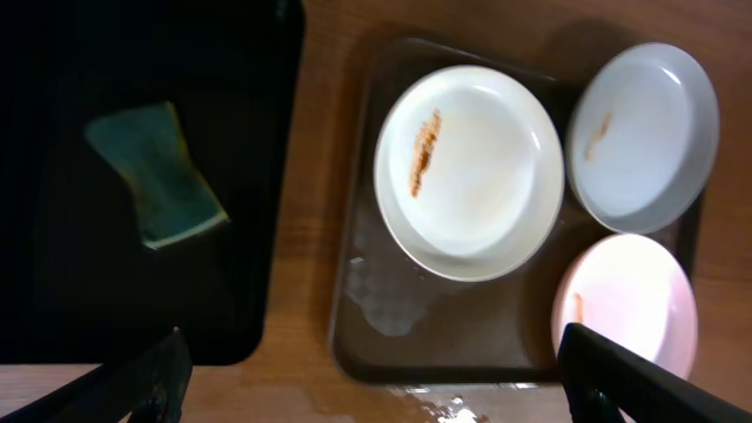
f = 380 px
The TCP must translate sideways to align with the plate seen at x=471, y=189, by 9 centimeters right.
With the gripper as reference, the tray seen at x=427, y=329 sits to the right.
In the pointing direction, the distance still to close between the jaws and the tray seen at x=427, y=329 is 20 centimeters.
Only counting the approach direction, the plate seen at x=471, y=189 is forward of the fingertip plane by 26 centimeters.
